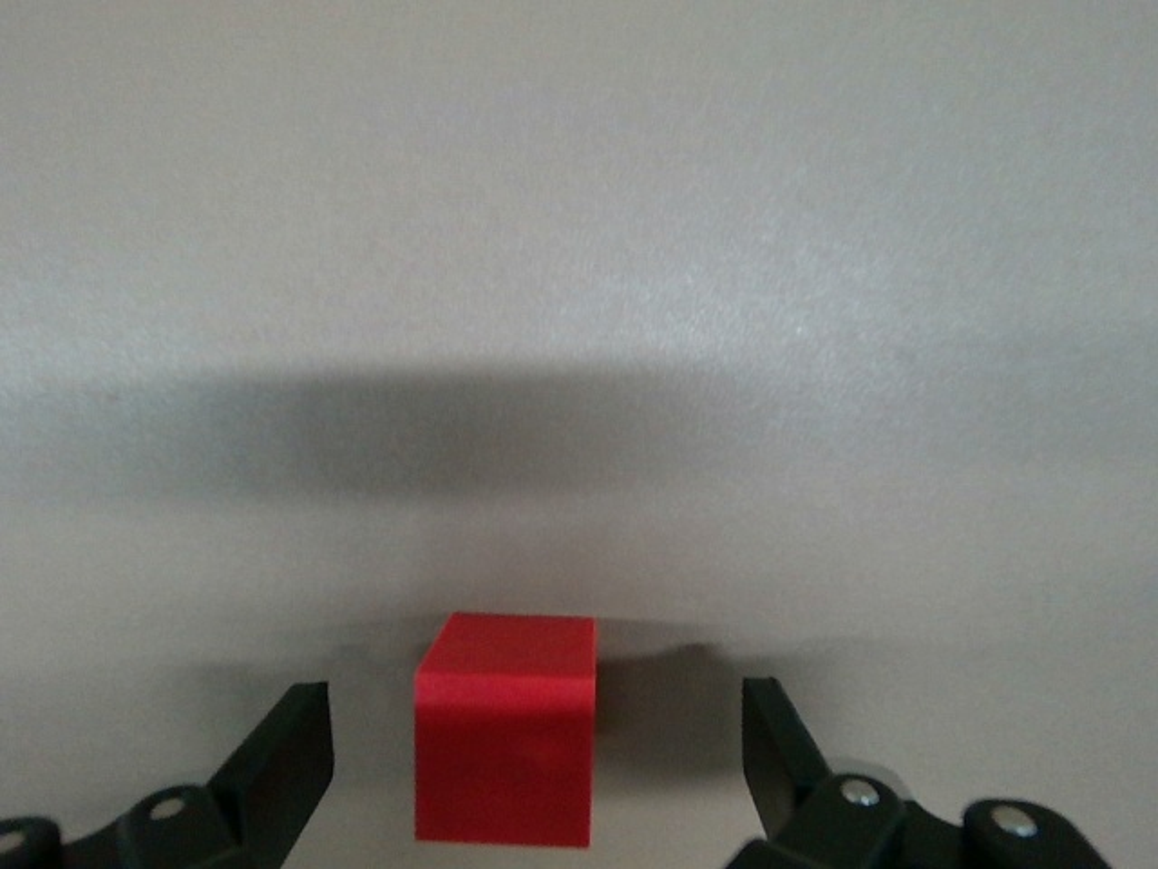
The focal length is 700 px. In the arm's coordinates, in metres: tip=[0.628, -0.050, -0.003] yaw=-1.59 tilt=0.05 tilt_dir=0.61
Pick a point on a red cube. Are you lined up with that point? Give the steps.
Red cube: at (507, 725)
Going straight down, the gripper lands at: (537, 692)
Gap right in the picture ≈ -0.002 m
Gap up in the picture ≈ 0.009 m (measured in the arm's xy plane; from this camera angle, the point appears below the landing spot)
Picture right, in the arm's axes = (cos(yaw), sin(yaw)) = (cos(-1.59), sin(-1.59)) = (-0.019, -1.000)
Picture up, in the arm's axes = (-sin(yaw), cos(yaw)) = (1.000, -0.019)
Move = gap right × picture right + gap up × picture up = -0.002 × (-0.019, -1.000) + 0.009 × (1.000, -0.019) = (0.009, 0.002) m
New position = tip + move = (0.628, -0.050) + (0.009, 0.002) = (0.637, -0.048) m
Distance to move = √(0.009² + 0.002²) = 0.009 m
Lined up (within 0.02 m)? 0.009 < 0.02, so yes
